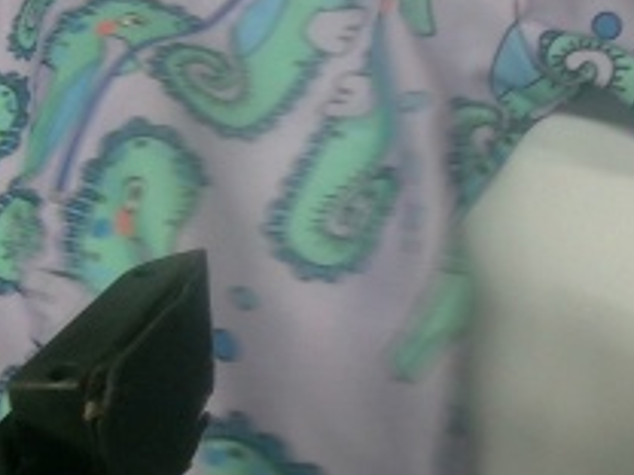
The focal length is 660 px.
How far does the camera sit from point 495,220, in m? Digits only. 0.173
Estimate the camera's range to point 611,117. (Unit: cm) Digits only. 18.0
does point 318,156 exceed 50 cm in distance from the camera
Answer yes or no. No.
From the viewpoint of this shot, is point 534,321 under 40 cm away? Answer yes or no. Yes.
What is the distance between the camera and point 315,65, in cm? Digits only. 21.7
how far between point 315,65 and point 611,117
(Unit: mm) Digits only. 93
